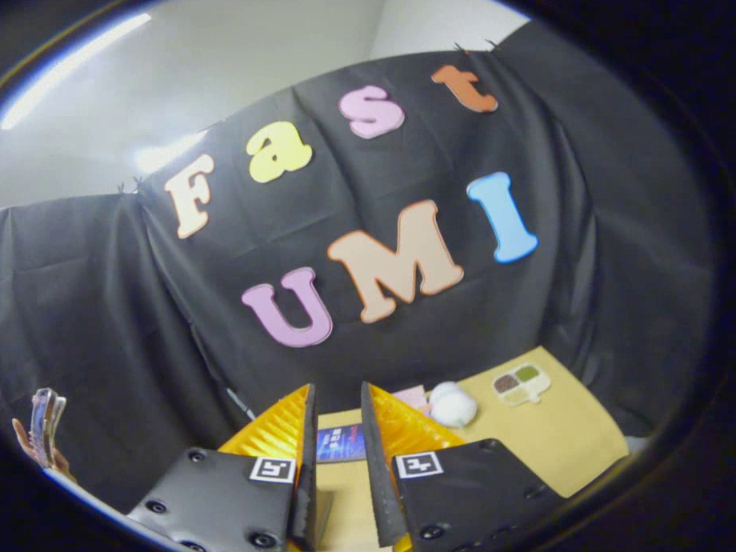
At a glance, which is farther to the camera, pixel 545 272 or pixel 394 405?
pixel 545 272

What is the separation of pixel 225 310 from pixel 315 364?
1.368 feet

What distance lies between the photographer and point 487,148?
689 millimetres

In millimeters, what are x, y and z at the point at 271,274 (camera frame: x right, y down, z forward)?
(-318, -9, 827)

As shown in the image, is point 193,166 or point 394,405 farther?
point 193,166

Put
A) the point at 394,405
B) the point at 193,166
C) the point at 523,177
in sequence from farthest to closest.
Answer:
the point at 193,166
the point at 523,177
the point at 394,405

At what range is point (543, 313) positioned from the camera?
2.457 feet

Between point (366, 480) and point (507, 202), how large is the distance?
0.98 m

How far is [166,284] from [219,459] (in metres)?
1.14

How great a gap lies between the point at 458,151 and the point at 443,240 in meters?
0.33

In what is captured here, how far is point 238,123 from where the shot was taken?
0.75 metres

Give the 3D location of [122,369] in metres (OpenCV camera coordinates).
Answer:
(-0.821, 0.358, 0.532)

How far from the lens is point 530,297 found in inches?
29.68

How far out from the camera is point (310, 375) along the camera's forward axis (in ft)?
2.94

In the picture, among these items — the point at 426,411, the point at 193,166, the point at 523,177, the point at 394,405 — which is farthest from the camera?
the point at 193,166

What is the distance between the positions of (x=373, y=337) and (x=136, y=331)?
877mm

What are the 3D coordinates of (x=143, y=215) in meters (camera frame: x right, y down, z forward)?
(-0.990, -0.333, 0.828)

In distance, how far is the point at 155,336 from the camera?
734mm

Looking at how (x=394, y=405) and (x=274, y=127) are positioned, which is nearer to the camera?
(x=394, y=405)

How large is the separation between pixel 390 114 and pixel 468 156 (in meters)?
0.29

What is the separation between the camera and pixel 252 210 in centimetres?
79.5

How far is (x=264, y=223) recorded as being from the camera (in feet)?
2.62

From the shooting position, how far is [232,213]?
80.2cm
